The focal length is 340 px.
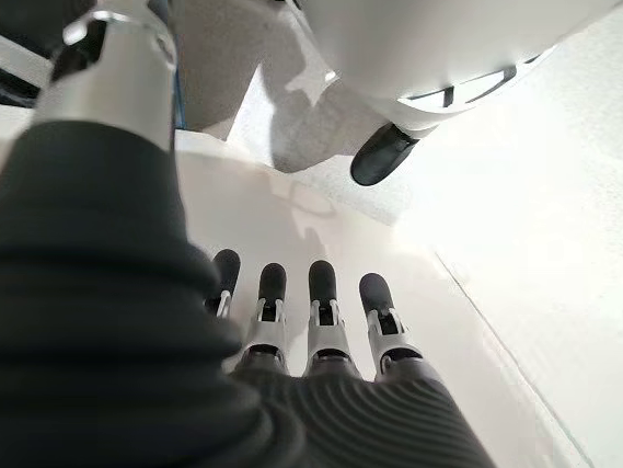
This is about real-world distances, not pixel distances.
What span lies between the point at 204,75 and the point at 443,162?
458mm

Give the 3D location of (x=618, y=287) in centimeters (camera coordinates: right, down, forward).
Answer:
(48.7, 8.2, 61.1)

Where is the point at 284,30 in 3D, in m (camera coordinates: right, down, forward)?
(-0.047, -0.355, 0.573)

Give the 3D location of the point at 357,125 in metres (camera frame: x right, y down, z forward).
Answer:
(0.081, -0.192, 0.598)

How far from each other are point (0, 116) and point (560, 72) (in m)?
0.693

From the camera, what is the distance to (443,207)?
0.616 metres

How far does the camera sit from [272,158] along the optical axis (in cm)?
63.0

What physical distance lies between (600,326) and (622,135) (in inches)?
12.00

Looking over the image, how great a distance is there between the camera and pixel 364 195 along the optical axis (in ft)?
2.058

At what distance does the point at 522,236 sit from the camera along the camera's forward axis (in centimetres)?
61.2

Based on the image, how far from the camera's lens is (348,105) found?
592 millimetres

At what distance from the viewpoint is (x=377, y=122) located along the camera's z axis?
595 millimetres

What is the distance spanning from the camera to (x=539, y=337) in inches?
25.19

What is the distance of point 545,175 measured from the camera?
1.921ft

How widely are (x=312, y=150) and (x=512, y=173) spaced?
329 mm

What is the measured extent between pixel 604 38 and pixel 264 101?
525 mm

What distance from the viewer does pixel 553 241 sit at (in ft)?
1.993

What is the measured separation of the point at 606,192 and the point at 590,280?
0.469 feet
